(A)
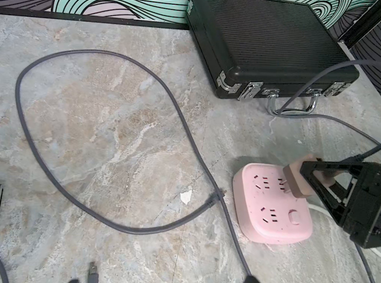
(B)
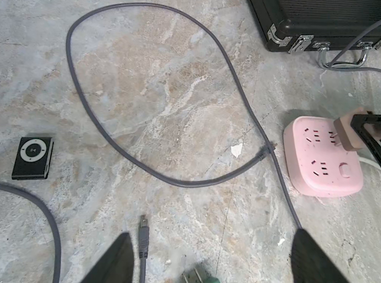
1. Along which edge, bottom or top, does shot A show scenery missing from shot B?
Top
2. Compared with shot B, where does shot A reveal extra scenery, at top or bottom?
Top
